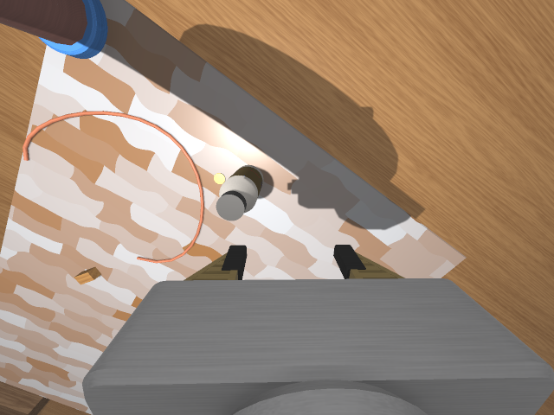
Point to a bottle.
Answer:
(240, 193)

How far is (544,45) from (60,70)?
4.594 feet

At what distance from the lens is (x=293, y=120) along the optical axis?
86.5 cm

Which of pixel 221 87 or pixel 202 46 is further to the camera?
pixel 202 46

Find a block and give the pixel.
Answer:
[87,276]

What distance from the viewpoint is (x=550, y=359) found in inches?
52.00

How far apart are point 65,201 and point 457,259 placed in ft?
2.318

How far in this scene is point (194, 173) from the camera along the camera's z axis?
33.9cm

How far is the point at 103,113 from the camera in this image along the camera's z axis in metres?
0.306

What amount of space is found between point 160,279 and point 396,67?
3.375ft

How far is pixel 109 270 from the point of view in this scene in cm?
41.5

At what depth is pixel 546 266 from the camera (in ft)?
3.540

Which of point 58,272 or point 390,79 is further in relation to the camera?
point 390,79

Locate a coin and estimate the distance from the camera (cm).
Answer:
(219, 178), 33.9 cm

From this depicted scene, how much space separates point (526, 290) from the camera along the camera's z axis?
44.79 inches

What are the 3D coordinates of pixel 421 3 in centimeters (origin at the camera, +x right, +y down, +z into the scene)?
(49.9, -70.2, 71.9)

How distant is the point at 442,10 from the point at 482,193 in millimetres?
750

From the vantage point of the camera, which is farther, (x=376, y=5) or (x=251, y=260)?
(x=376, y=5)

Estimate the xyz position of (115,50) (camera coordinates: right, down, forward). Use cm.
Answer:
(-21.7, -21.1, 28.1)

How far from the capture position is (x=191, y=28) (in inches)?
30.10
